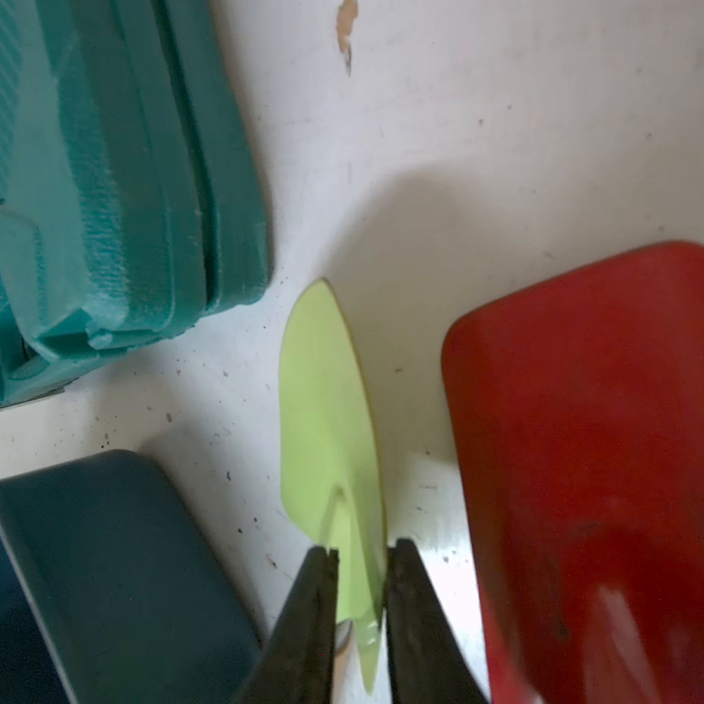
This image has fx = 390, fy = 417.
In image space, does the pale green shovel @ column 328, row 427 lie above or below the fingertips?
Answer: The pale green shovel @ column 328, row 427 appears above the fingertips in the image.
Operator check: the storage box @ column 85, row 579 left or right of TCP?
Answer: The storage box @ column 85, row 579 lies to the gripper's left.
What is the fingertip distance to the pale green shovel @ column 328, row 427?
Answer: The Euclidean distance from the gripper fingertips to the pale green shovel @ column 328, row 427 is 1.3 inches.
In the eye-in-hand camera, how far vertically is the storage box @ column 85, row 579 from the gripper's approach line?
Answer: Measured in the wrist cam image, the storage box @ column 85, row 579's vertical distance from the end effector's aim line is 1.7 inches down.
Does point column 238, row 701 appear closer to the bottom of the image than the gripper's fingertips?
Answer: Yes.
